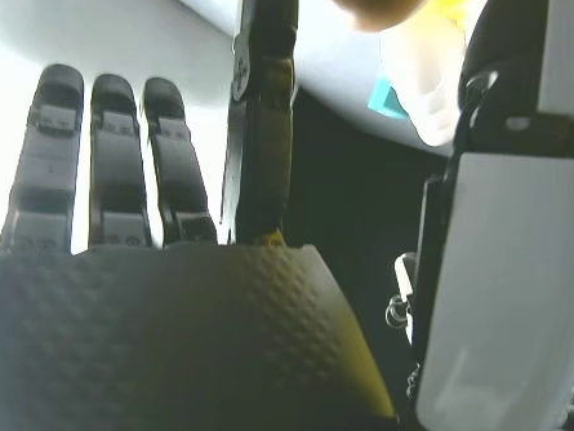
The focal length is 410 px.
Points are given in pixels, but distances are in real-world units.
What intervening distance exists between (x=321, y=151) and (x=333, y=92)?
0.487 ft

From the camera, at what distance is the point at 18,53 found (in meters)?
0.277

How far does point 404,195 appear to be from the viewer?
0.751m

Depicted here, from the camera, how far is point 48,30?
0.287m

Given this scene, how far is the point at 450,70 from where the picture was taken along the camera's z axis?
0.190 metres

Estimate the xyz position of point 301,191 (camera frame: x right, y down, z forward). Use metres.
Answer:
(0.022, -0.039, 0.681)

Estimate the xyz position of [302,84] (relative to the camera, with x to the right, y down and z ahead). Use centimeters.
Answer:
(2.1, -18.4, 57.5)

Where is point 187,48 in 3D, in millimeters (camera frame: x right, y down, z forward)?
(-99, -166, 400)

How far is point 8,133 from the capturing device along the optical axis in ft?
0.955

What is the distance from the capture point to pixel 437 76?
192 mm

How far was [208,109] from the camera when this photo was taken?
453 mm

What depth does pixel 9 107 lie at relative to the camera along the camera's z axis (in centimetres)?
28.5

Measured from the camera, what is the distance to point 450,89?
20.3 cm
